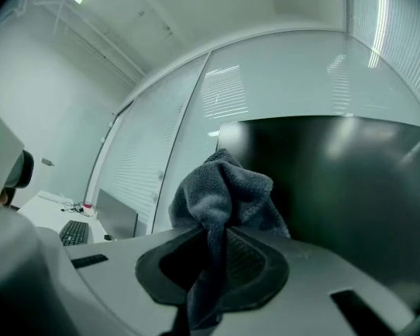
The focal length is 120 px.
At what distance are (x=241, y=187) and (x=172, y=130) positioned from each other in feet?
1.940

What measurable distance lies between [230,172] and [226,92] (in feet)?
1.874

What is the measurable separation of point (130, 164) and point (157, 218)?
1.630ft

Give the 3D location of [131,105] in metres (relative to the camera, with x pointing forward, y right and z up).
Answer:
(1.464, -1.205, 0.932)

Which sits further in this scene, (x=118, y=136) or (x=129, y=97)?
(x=129, y=97)

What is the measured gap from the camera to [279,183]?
115 millimetres

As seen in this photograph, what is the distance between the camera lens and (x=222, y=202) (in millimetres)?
99

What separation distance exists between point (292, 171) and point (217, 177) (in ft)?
0.275

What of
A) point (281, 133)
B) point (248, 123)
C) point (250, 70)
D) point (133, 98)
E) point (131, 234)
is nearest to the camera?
point (281, 133)

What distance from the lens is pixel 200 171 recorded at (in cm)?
10.9

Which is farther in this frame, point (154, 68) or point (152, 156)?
point (154, 68)

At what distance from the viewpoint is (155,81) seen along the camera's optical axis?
1.274 m

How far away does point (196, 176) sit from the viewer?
0.108 metres

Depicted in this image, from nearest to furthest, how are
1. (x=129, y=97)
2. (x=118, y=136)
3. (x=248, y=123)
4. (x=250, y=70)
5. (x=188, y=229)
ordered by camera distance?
(x=188, y=229) < (x=248, y=123) < (x=250, y=70) < (x=118, y=136) < (x=129, y=97)

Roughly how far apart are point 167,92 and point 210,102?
2.002 feet

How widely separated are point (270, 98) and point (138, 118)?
115.8 centimetres

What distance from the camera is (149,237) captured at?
66 mm

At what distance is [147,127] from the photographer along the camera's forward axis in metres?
0.787

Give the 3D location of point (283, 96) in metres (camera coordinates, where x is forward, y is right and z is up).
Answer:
(0.361, 0.286, 0.277)

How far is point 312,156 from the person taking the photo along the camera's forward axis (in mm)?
104

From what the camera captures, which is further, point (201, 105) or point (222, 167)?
point (201, 105)

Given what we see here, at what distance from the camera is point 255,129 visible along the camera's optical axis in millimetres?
151

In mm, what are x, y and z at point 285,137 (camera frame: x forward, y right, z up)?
(127, 94, 37)
